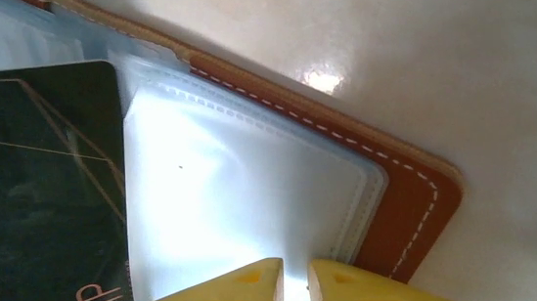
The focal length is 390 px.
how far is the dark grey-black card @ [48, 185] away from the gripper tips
6.1 cm
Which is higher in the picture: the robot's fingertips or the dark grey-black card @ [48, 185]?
the dark grey-black card @ [48, 185]
